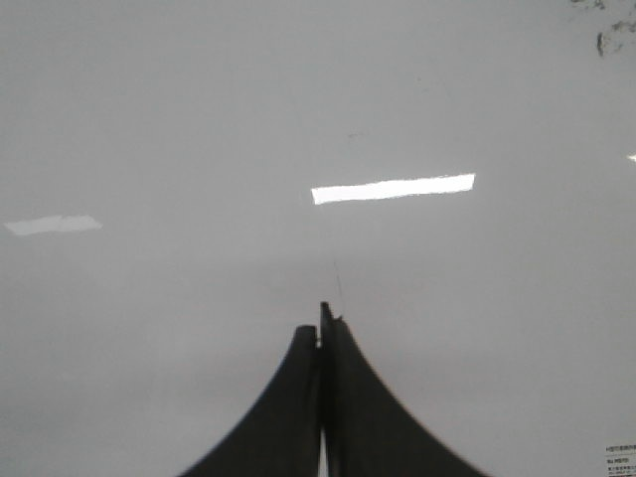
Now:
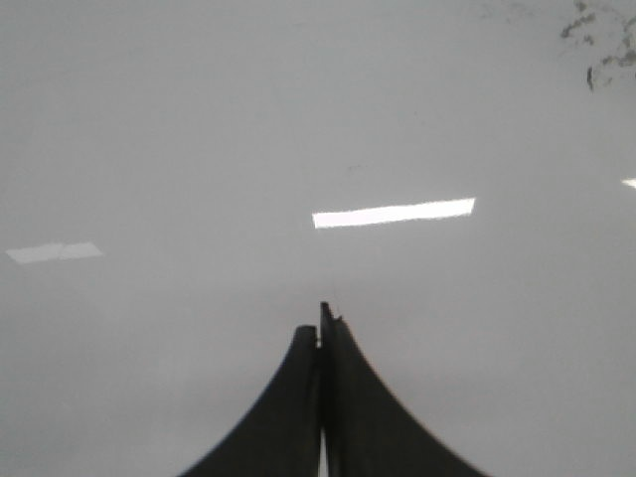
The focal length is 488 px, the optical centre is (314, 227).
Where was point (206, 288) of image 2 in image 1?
[204, 263]
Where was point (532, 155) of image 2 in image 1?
[537, 127]
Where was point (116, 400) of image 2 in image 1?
[117, 373]
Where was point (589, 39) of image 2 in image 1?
[600, 3]
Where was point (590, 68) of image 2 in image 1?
[600, 34]
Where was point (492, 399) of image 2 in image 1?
[490, 374]
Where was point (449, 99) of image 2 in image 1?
[453, 69]
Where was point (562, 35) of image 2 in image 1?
[572, 0]
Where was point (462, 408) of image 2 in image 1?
[460, 383]
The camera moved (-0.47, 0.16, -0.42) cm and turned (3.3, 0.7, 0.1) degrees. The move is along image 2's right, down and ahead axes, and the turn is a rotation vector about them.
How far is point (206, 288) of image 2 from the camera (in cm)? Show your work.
In image 1: (204, 263)
Lens distortion: small
With the camera's turn undone = (204, 263) rotated by (-3.3, -0.7, -0.1) degrees = (197, 292)
Disparity in x = 197 − 206 = -9 px, too small to triangulate
Estimated depth ≈ 32.6 cm
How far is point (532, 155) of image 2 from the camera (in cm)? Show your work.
In image 1: (537, 127)
Lens distortion: small
With the camera's turn undone = (537, 127) rotated by (-3.3, -0.7, -0.1) degrees = (527, 156)
Disparity in x = 527 − 532 = -5 px, too small to triangulate
Estimated depth ≈ 31.4 cm
